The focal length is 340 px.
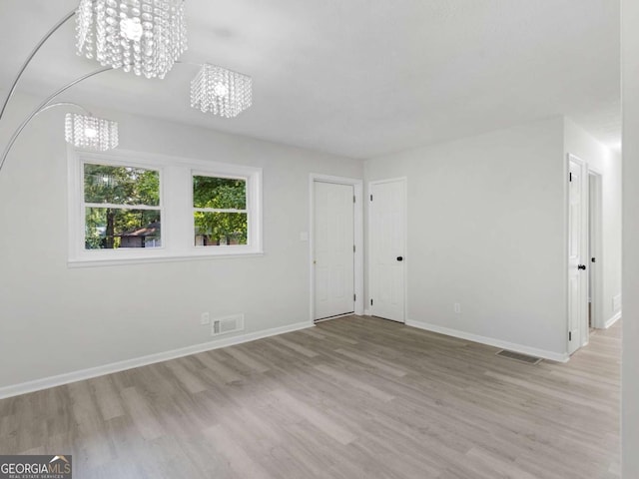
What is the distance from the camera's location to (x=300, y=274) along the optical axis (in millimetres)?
4680

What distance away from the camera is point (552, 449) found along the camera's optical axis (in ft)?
6.73

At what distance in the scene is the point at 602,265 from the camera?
4531mm

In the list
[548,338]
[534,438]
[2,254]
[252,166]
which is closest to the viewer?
[534,438]

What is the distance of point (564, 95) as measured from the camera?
289cm

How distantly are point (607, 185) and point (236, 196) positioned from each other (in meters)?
5.06

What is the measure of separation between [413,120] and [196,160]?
240cm

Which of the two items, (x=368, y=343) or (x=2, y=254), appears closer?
(x=2, y=254)

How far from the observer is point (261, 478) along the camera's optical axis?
1833mm

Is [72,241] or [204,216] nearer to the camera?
[72,241]

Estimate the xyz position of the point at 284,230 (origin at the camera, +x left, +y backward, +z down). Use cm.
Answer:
(48, -452, -13)

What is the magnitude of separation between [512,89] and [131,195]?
12.1ft

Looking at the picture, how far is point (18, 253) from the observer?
9.27 feet

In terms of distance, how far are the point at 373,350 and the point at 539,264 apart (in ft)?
6.51

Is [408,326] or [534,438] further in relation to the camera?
[408,326]

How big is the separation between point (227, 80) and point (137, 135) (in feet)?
5.90

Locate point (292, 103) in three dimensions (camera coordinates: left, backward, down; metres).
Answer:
(0.25, -3.07, -1.24)

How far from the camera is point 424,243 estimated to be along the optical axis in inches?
183

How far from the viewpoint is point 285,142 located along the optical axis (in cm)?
438

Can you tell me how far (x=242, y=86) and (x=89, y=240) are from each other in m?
2.28

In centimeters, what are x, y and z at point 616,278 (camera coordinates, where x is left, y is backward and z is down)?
(-436, -495, 58)

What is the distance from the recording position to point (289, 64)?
238 centimetres

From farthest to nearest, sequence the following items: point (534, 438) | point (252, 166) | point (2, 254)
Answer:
point (252, 166) → point (2, 254) → point (534, 438)
